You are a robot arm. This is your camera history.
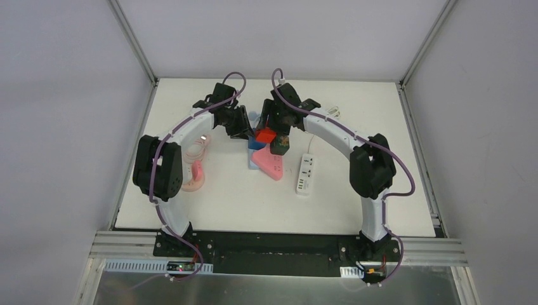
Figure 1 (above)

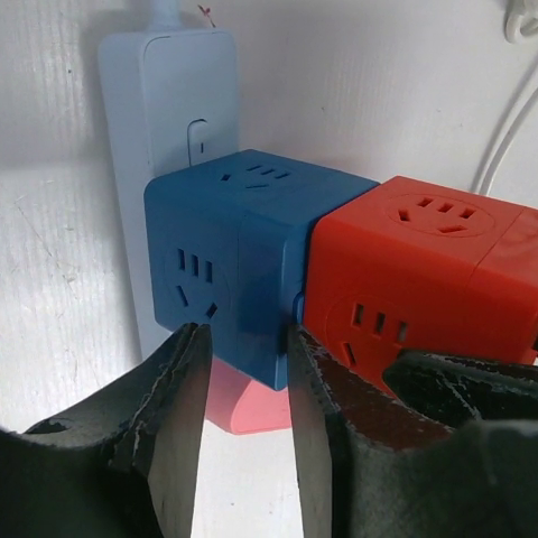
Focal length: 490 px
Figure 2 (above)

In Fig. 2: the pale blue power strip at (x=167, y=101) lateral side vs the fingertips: left
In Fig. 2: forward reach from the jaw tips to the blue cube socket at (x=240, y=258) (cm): 1.7
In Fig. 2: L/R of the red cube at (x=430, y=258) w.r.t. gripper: right
